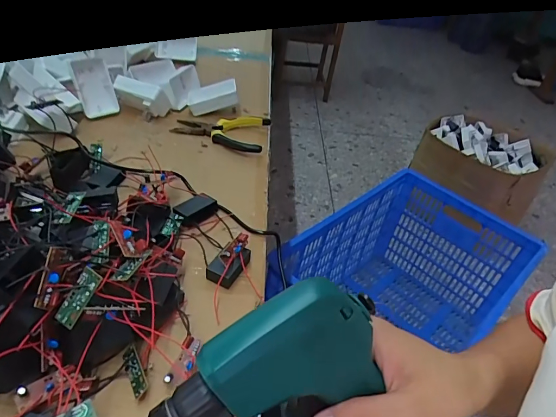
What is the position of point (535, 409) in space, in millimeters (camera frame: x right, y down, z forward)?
(152, 119, 232)

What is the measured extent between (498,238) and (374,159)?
96.1cm

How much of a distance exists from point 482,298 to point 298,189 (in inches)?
33.45

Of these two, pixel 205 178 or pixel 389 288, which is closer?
pixel 205 178

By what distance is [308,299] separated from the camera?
20.3 centimetres

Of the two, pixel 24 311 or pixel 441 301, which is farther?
pixel 441 301

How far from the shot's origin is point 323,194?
5.785 ft

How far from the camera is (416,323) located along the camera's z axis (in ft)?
4.276

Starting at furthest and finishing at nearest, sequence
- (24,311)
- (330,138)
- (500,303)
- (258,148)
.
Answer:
(330,138)
(500,303)
(258,148)
(24,311)

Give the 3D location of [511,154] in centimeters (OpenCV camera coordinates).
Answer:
(95.0, -22.0, 160.1)

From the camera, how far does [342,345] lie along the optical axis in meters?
0.216

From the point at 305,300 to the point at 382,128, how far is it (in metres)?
2.265

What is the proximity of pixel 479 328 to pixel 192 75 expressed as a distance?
3.972 feet

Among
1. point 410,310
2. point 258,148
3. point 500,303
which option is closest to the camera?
point 258,148

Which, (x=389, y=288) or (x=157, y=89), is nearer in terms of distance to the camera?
(x=157, y=89)

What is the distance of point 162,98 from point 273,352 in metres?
0.545

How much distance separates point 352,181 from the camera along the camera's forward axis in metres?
1.895

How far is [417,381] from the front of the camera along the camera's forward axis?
0.770 feet

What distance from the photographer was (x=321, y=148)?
2.036 m

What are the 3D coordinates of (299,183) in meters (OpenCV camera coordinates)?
(0.100, -0.118, 1.814)

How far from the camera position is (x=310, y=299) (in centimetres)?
20.3

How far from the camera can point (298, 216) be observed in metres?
1.634

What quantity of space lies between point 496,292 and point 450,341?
214mm
